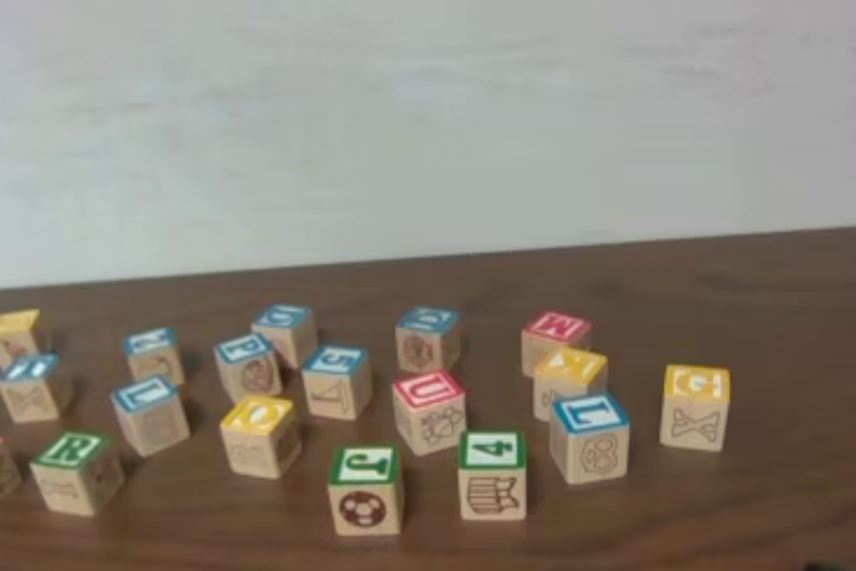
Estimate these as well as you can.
- Looking at this image, is the blue-lettered cube located at column 335, row 373 narrow enough for a gripper whose fingers open to 2 centimetres?
a) No b) Yes
- a
- In terms of the image's left and right, which way does the blue-lettered cube located at column 335, row 373 go to reach the yellow-faced cube located at column 693, row 408?
a) left b) right
- b
- Does the yellow-faced cube located at column 693, row 408 measure narrower than 6 centimetres?
a) Yes b) No
- a
